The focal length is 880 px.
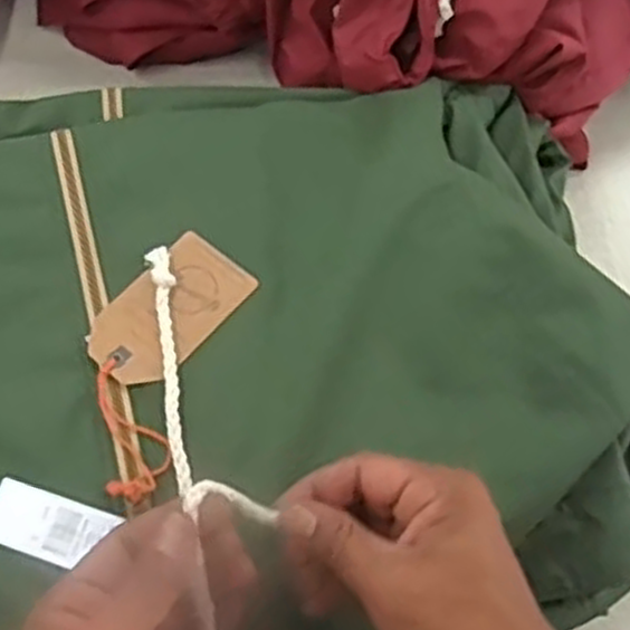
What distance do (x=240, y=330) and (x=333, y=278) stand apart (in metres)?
0.064

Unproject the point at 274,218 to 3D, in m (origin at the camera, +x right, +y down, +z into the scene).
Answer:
(-0.026, -0.061, 0.551)

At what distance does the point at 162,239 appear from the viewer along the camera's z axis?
54.4 cm

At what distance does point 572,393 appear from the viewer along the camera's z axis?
1.620 feet

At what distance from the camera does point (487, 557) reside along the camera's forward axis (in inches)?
14.58

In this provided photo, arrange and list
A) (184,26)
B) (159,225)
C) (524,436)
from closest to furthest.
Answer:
(524,436), (159,225), (184,26)

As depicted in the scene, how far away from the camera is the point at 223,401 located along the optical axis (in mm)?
497

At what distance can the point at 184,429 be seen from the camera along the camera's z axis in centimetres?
48.5

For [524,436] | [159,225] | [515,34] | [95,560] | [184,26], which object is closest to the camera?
[95,560]

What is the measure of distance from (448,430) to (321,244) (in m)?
0.137

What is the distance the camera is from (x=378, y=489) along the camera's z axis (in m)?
0.393

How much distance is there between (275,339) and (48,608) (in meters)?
0.215

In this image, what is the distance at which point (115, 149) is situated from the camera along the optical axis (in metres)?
0.565

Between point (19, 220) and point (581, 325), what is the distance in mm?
341

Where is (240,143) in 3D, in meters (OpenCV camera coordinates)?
(-0.049, -0.113, 0.576)

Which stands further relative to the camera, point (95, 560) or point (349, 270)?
point (349, 270)

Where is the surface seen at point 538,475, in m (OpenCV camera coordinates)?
(0.121, 0.086, 0.490)

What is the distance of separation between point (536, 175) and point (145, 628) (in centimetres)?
41.6

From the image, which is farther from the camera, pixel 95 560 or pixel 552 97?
pixel 552 97

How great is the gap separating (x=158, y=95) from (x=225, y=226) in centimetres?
13.0

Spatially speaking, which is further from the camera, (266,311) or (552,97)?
(552,97)

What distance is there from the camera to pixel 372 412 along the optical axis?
0.497m

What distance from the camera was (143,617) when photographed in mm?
324
